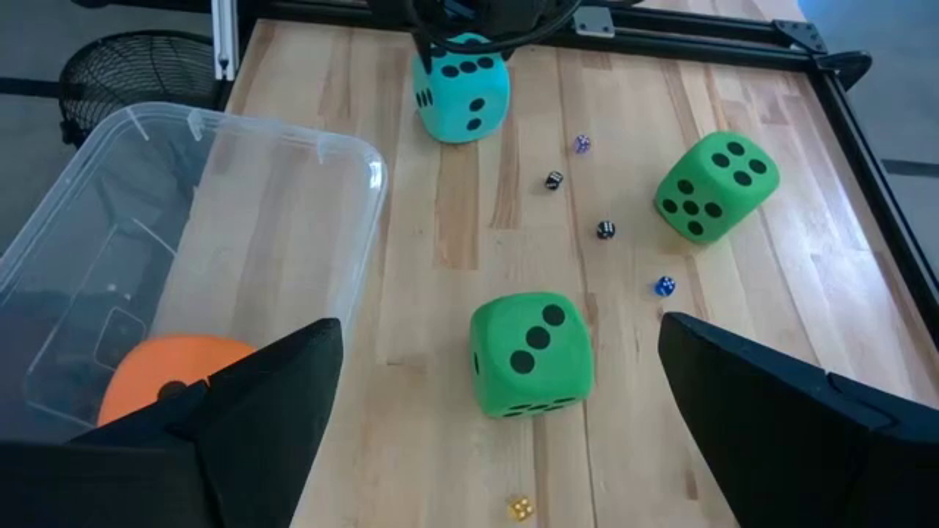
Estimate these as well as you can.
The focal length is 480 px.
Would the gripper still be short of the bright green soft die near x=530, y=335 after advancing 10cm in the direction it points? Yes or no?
Yes
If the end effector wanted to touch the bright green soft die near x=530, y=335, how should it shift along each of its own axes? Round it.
Right 3cm, down 11cm, forward 20cm
